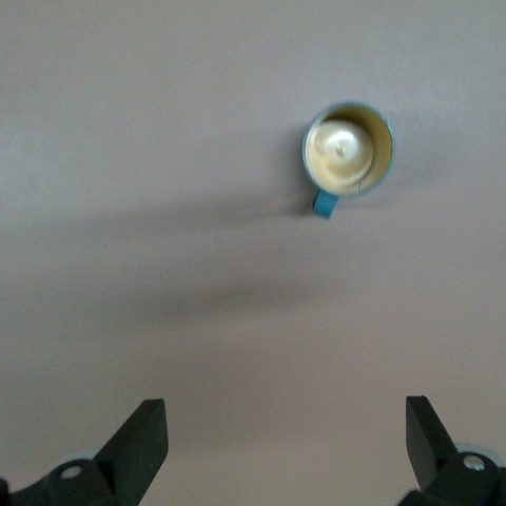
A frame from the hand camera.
Prompt: Give the distance from the end effector fingertips to the cup seen at <349, 150>. Reply in plain English.
Response: Distance from the claw tips to the cup seen at <349, 150> is estimated at 13.2 in.

